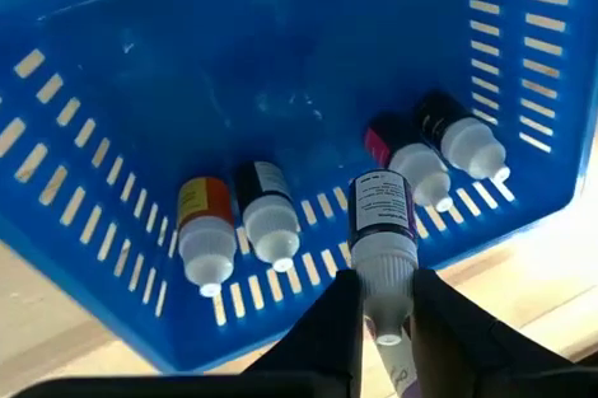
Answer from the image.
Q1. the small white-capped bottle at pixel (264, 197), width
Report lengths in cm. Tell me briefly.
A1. The width of the small white-capped bottle at pixel (264, 197) is 1.6 cm.

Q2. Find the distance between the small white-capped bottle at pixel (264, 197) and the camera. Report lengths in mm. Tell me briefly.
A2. In camera coordinates, the small white-capped bottle at pixel (264, 197) has a depth of 136 mm.

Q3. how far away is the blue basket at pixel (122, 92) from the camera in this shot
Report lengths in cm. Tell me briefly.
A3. The estimated depth of the blue basket at pixel (122, 92) from the camera is 12.6 cm.

